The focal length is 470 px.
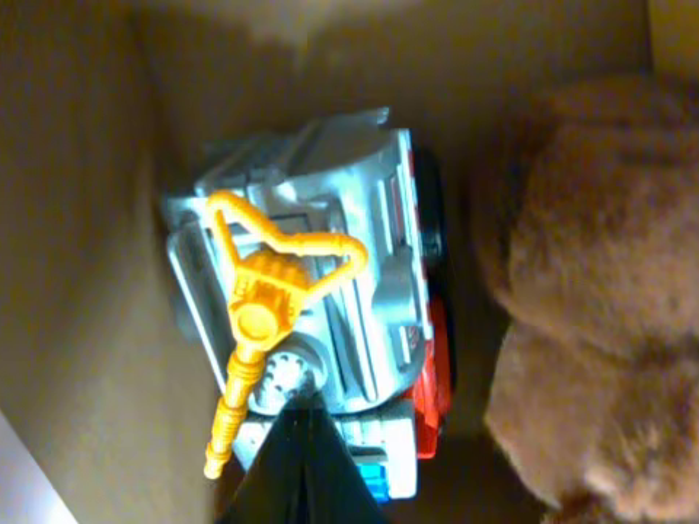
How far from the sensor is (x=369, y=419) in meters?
0.108

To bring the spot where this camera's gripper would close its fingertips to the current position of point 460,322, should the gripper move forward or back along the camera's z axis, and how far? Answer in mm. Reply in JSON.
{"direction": "forward", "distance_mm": 66}

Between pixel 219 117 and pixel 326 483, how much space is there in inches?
4.36

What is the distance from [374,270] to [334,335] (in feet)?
0.054

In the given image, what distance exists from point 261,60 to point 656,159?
98mm

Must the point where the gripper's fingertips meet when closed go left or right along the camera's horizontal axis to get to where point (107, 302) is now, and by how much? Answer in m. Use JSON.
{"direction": "left", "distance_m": 0.046}

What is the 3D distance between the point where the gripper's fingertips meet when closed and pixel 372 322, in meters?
0.026

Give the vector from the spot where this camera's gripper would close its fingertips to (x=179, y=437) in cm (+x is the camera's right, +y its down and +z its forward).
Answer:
(-3.8, 1.5, 3.3)

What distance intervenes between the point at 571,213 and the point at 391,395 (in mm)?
53

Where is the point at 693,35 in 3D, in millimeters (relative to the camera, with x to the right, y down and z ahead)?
(67, -44, 98)

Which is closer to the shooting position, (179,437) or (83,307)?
(83,307)

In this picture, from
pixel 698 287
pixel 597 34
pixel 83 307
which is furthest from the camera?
pixel 597 34

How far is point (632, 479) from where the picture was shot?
80 mm

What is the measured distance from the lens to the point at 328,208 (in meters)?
0.093

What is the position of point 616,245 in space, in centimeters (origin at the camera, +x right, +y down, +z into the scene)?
(4.2, -0.3, 7.8)

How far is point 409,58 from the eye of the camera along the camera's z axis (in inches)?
4.98

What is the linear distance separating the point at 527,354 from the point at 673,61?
7.0cm

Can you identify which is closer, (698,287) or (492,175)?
(698,287)

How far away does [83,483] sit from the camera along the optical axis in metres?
0.090

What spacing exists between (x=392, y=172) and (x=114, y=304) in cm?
7.0

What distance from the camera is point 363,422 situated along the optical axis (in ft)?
0.354

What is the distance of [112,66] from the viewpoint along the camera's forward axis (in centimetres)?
11.5

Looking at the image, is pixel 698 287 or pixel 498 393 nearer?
pixel 698 287

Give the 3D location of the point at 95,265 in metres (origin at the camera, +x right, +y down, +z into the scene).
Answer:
(-0.057, 0.001, 0.101)

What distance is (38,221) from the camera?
0.086 meters

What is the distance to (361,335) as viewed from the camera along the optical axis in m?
0.100

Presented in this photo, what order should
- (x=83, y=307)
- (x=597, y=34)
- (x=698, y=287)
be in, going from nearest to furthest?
(x=698, y=287) → (x=83, y=307) → (x=597, y=34)
